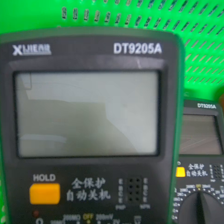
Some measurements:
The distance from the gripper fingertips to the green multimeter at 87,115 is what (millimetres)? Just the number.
66

